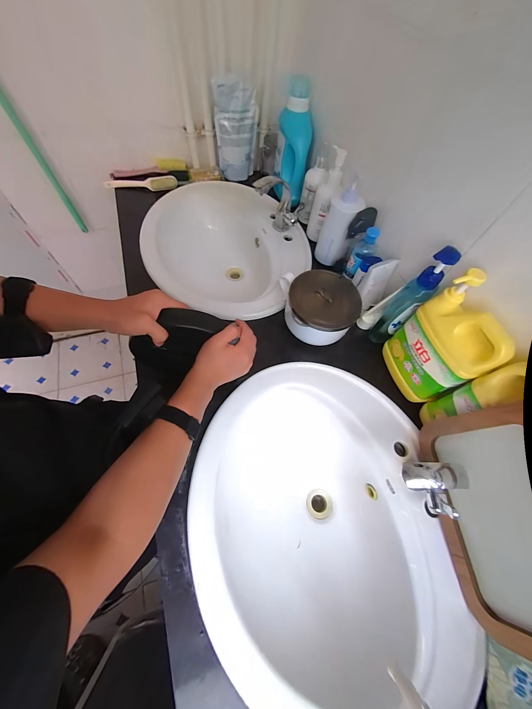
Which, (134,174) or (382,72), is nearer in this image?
(382,72)

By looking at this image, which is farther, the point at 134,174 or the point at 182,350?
the point at 134,174

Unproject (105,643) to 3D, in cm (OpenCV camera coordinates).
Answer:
(-53.8, 96.6, 85.6)

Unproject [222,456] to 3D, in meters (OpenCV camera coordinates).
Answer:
(-0.085, 0.200, 0.501)

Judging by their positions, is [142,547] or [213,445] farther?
[213,445]

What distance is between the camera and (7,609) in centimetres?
23.0

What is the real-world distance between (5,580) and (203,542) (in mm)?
249

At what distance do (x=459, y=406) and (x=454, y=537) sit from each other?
20.7 centimetres

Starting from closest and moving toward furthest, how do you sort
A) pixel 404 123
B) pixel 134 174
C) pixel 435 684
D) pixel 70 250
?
pixel 435 684 < pixel 404 123 < pixel 134 174 < pixel 70 250

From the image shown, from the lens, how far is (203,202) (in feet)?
2.601

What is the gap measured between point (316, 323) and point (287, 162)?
565 millimetres

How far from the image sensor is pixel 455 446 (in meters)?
0.435

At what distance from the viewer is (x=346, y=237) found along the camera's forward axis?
25.58 inches

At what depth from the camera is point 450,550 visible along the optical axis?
410 mm

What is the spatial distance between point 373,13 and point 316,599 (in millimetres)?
1088

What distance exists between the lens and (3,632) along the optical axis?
0.711 ft

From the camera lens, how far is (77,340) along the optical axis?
1.387m

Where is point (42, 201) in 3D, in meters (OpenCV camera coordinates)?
(-0.814, -0.558, 0.931)

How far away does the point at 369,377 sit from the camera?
0.545m

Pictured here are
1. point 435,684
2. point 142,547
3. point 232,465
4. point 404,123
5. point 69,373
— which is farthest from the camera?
point 69,373

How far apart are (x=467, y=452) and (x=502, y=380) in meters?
0.136

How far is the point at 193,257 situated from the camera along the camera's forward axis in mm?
848

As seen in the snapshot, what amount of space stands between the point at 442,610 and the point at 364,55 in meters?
1.042
